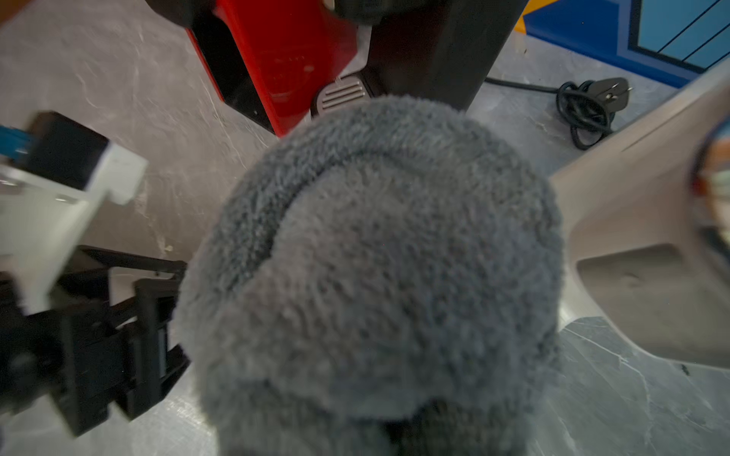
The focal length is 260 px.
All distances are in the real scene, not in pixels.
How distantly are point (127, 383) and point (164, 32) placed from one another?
44.3 cm

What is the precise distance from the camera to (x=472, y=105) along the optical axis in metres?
0.354

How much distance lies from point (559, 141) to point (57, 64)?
68.4 cm

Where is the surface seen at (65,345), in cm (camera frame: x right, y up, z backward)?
(-13.5, -5.2, -11.8)

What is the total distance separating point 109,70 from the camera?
1.135ft

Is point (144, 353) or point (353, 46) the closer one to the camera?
point (144, 353)

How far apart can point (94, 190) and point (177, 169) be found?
184 millimetres

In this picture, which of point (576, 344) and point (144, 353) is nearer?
point (144, 353)

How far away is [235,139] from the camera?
322 mm

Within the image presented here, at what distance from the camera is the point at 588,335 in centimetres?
26.9

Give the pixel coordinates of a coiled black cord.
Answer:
(588, 114)

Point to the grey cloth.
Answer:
(376, 276)

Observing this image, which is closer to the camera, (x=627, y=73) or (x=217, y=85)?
(x=217, y=85)

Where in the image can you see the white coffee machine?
(651,236)

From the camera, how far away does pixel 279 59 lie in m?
0.263

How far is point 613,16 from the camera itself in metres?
0.383

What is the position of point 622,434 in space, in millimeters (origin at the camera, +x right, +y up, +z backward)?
(252, -186, -243)

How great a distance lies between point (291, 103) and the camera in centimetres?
31.3

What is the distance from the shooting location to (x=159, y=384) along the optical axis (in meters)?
0.148

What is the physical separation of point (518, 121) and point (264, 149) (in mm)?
342
